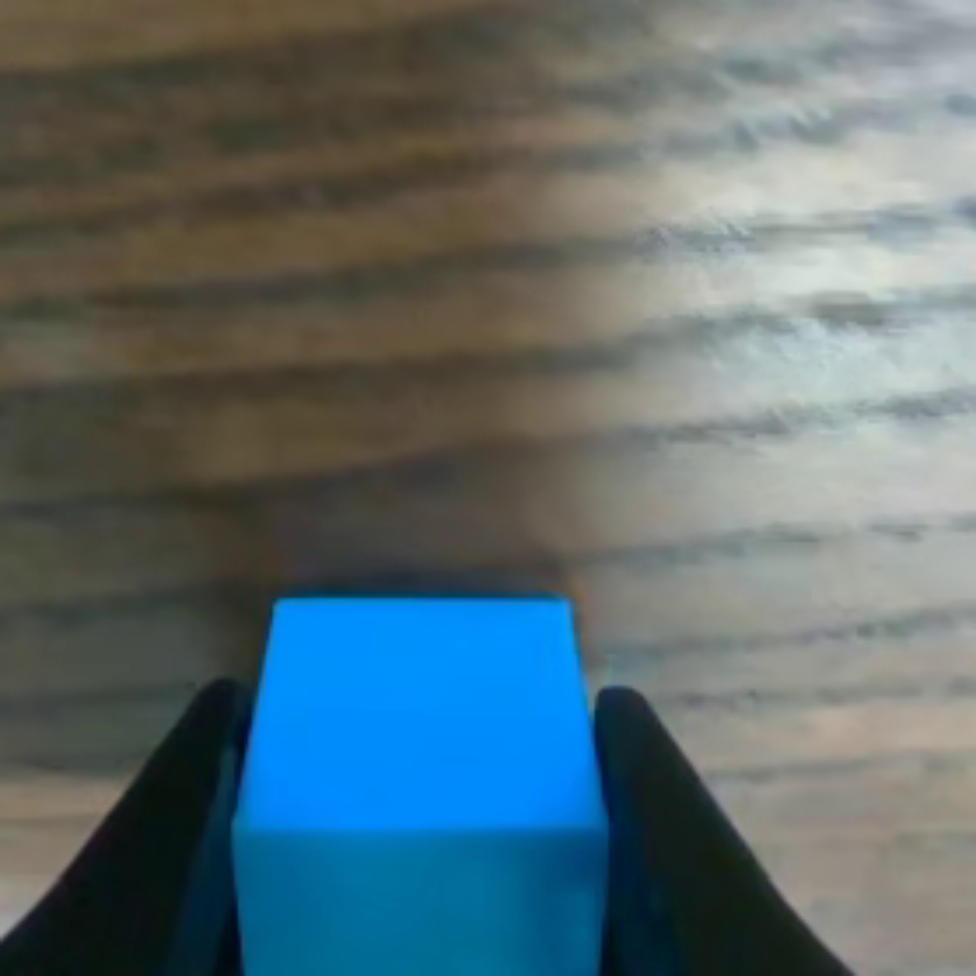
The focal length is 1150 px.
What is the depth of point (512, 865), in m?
0.074
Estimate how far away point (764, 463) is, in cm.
9.3
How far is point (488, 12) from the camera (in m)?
0.078
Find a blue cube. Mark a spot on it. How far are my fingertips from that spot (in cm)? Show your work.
Where the fingertips would meet: at (426, 740), depth ~ 9.8 cm
Blue cube: at (425, 813), depth ~ 7.5 cm
Ahead = object depth - fingertip depth = 7.5 - 9.8 = -2.3 cm
Right of the fingertips ~ 0.0 cm
Down from the fingertips ~ -0.2 cm
Distance = sqrt(ahead**2 + right**2 + down**2) = sqrt((-2.3)**2 + 0.0**2 + (-0.2)**2) = 2.3 cm
